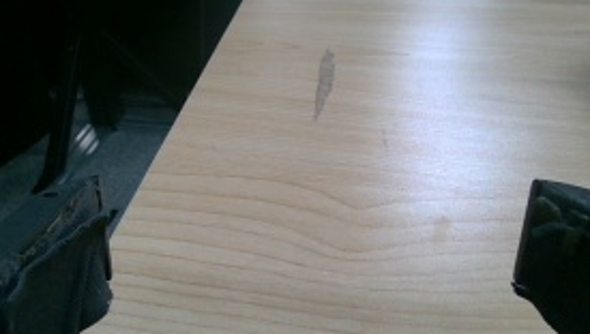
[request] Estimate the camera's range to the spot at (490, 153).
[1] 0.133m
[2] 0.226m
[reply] [2] 0.226m
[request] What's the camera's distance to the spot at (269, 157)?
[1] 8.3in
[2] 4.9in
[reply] [1] 8.3in
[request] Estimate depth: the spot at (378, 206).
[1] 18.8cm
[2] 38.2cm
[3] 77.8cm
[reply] [1] 18.8cm
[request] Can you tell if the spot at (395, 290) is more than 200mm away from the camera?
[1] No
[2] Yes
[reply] [1] No
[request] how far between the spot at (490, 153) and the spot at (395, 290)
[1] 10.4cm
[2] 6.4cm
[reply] [1] 10.4cm
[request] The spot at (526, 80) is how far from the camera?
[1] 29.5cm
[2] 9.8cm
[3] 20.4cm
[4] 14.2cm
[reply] [1] 29.5cm
